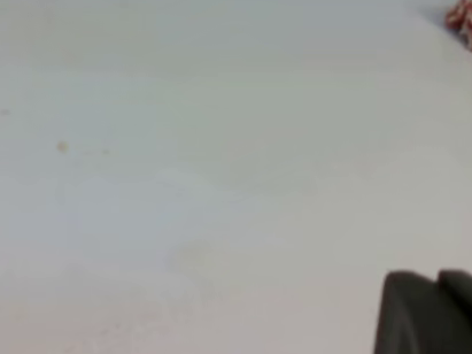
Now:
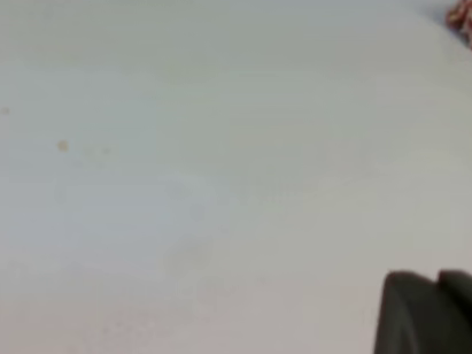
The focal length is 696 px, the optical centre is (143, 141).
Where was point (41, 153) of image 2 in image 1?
[41, 154]
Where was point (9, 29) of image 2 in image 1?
[9, 30]
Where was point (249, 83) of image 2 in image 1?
[249, 84]
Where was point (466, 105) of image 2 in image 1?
[465, 106]
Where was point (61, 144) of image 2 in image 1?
[60, 145]
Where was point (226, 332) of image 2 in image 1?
[226, 333]
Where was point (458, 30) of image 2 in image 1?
[457, 31]
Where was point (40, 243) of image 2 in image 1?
[40, 243]
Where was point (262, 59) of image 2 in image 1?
[261, 60]
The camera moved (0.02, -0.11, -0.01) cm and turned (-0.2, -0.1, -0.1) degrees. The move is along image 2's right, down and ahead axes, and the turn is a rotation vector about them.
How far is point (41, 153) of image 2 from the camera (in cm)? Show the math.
Same point in image 1: (41, 154)
Lens distortion: small
Without the rotation = (41, 154) rotated by (0.2, 0.1, 0.1) degrees = (42, 151)
Parallax in y = 151 − 153 = -2 px, too small to triangulate
Estimated depth ≈ 37.9 cm
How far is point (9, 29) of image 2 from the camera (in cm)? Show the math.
Same point in image 1: (9, 30)
Lens distortion: small
Without the rotation = (9, 30) rotated by (0.2, 0.1, 0.1) degrees = (10, 27)
Parallax in y = 27 − 29 = -2 px, too small to triangulate
Estimated depth ≈ 48.3 cm
